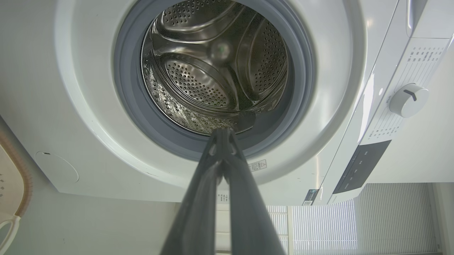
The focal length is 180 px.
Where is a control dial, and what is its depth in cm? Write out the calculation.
Position in the image: (408, 100)
Edges: (400, 116), (416, 84)
Size in the image = √((416 − 400)² + (116 − 84)²) = 36 px
Actual size ≈ 5.6 cm
Distance = focal length × actual size / size in the image = 180 × 5.6 / 36 = 28.0 cm
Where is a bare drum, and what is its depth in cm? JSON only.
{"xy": [212, 71], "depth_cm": 68.6}
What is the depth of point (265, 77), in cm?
69.0
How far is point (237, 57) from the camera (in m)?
0.649
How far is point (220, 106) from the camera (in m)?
0.772
